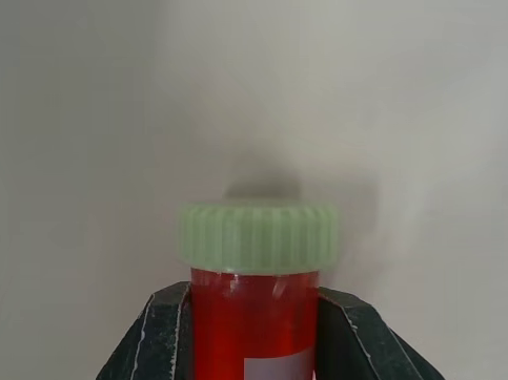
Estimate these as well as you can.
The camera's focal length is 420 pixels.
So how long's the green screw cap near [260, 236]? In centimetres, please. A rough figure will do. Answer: My estimate is 3 centimetres.
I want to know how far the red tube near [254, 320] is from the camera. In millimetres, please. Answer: About 81 millimetres from the camera.
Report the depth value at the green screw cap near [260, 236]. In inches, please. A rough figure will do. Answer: The green screw cap near [260, 236] sits about 3 inches away.
